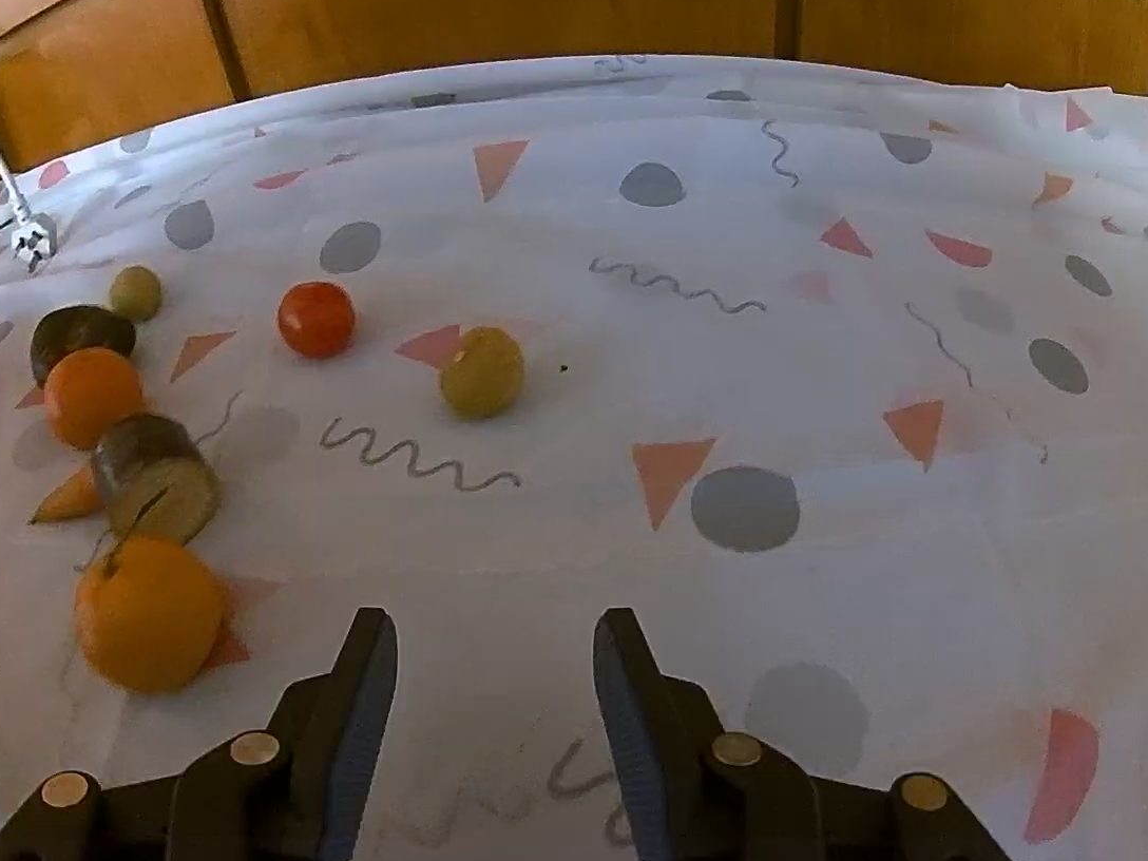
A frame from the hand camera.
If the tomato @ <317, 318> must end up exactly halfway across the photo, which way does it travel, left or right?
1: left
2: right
2
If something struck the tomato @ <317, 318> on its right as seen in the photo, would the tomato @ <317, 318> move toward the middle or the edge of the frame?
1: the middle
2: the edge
2
